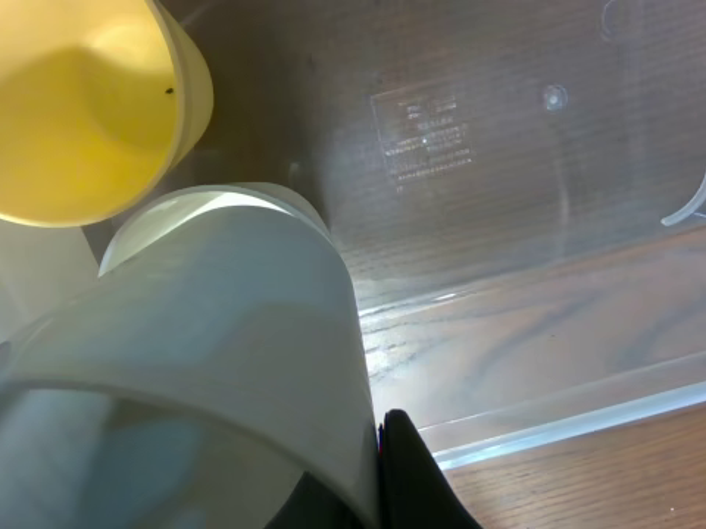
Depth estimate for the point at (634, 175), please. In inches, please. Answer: 8.9 in
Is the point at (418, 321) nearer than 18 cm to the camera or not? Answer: No
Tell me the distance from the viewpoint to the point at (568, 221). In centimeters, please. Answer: 23.1 cm
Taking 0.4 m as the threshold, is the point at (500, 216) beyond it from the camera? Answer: No
